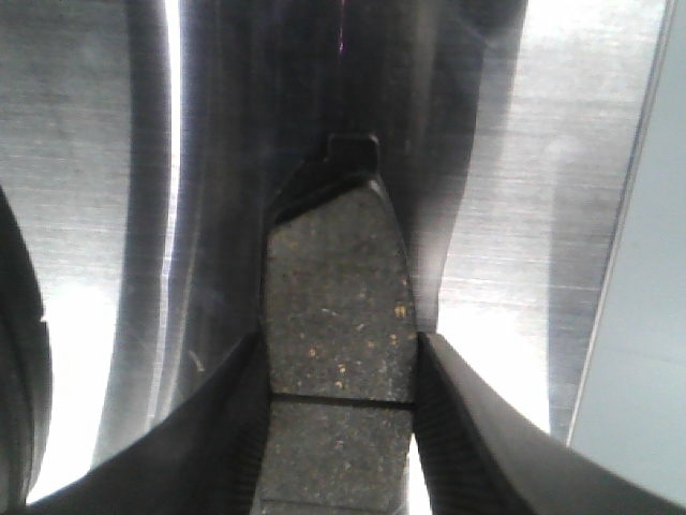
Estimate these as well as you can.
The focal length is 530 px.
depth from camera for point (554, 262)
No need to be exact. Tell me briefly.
130 mm from the camera.
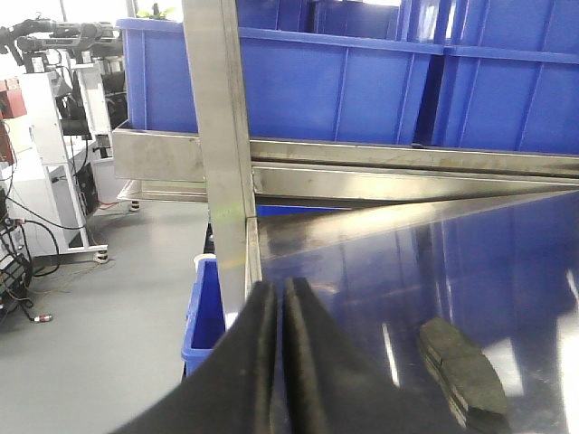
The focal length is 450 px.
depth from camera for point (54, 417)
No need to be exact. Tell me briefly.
1398 mm from the camera.
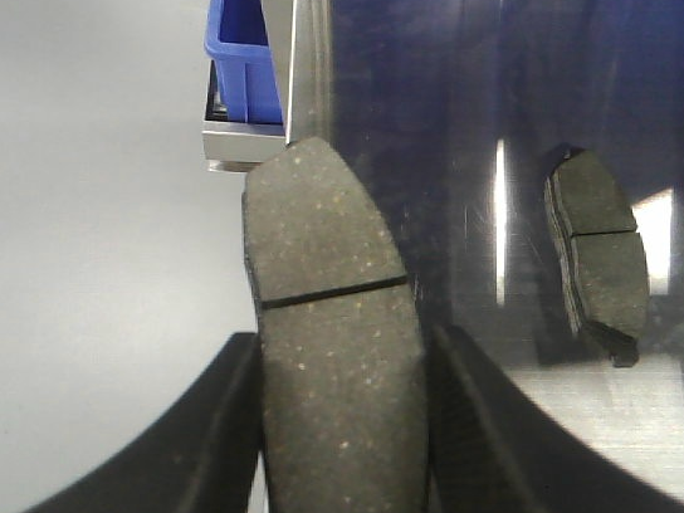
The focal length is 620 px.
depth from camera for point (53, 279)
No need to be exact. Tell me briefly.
1181 mm from the camera.
